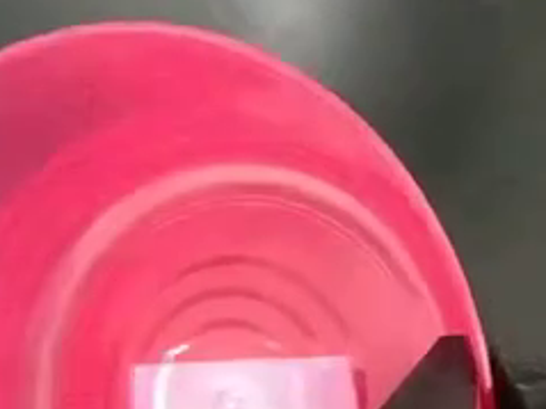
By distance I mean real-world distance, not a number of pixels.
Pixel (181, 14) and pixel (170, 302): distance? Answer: 8.7cm
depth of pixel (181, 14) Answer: 20.3cm
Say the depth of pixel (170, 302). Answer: 14.7cm
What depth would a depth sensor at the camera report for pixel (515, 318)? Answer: 16.1cm
